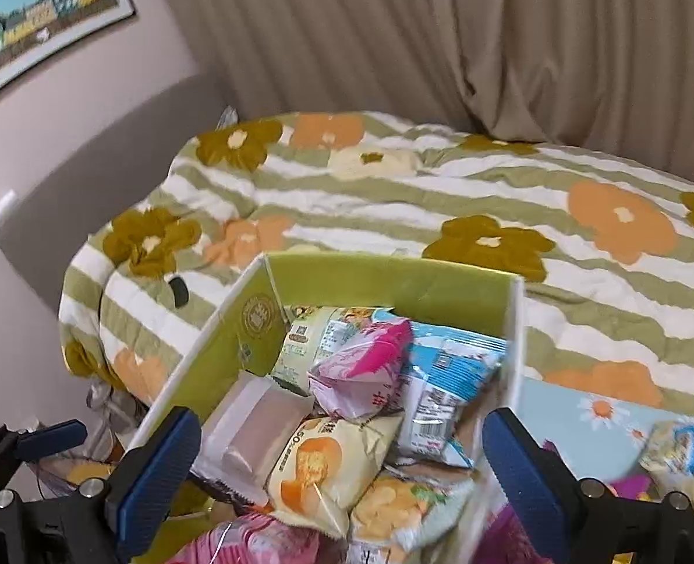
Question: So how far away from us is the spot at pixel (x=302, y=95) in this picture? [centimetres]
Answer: 116.3 cm

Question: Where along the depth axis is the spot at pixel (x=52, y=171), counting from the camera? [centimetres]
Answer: 76.2 cm

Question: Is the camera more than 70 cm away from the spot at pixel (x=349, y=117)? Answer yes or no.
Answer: Yes

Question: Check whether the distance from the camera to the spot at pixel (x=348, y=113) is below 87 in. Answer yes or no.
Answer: Yes

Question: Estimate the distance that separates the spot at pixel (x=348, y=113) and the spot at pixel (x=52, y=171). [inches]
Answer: 38.2 in

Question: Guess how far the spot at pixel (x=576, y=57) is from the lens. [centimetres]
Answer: 70.4 cm

